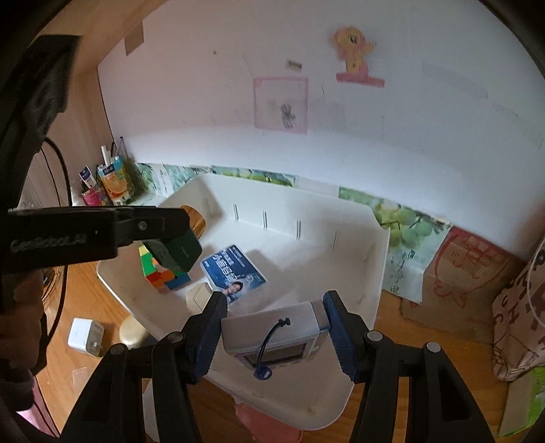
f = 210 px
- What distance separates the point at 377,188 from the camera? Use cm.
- 22.8 centimeters.
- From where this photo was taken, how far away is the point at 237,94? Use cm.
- 22.7 centimeters.
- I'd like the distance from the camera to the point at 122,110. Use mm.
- 341 millimeters.
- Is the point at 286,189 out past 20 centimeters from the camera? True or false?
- True.
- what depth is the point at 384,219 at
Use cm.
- 24.7 centimeters.
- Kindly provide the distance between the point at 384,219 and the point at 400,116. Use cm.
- 13.3 centimeters.
